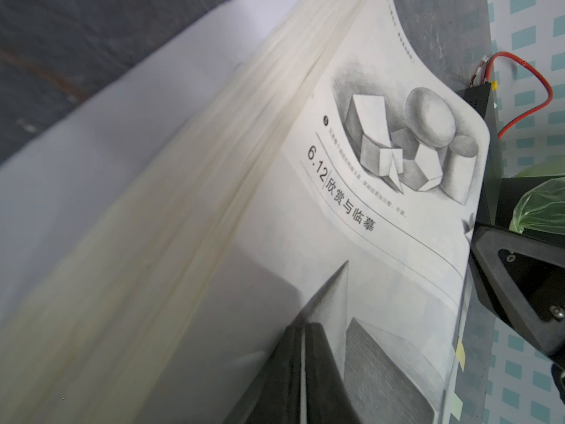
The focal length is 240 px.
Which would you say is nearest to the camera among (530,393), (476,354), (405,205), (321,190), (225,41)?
(225,41)

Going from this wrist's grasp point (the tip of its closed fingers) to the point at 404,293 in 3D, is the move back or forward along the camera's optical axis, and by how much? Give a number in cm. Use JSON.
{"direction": "forward", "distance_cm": 4.4}

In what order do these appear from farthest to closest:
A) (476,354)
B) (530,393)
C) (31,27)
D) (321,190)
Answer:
(530,393), (476,354), (321,190), (31,27)

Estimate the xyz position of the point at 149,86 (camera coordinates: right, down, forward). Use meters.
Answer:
(-0.035, -0.031, 0.065)

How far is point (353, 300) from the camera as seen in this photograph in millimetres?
119

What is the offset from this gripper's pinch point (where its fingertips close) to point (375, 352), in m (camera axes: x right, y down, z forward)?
(0.043, 0.022, 0.029)

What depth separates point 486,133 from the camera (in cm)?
17.8

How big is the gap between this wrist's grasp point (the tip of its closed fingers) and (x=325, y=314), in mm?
17

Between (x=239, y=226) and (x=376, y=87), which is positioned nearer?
(x=239, y=226)

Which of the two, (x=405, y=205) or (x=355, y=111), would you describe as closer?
(x=355, y=111)

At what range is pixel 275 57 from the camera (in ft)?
0.27

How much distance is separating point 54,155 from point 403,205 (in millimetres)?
149

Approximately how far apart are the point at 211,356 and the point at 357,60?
132 mm

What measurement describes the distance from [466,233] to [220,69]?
7.17 inches

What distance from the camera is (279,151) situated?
0.09m

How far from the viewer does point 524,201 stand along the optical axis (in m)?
0.35

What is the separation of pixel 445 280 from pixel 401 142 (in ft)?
0.32

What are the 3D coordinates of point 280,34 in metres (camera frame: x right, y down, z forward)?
(0.000, -0.060, 0.084)

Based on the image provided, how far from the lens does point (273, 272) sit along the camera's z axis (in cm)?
9.0

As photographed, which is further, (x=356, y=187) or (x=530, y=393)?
(x=530, y=393)

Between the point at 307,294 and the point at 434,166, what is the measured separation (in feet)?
0.40

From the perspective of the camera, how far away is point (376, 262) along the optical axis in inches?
5.06

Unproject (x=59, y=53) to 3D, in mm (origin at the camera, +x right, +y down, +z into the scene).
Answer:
(-48, -32, 54)

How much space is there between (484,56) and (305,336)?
0.47 meters

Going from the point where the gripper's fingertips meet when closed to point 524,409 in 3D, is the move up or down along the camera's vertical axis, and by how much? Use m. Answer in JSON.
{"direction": "down", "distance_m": 0.380}

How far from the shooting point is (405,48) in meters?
0.14

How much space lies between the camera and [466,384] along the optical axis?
1.203 ft
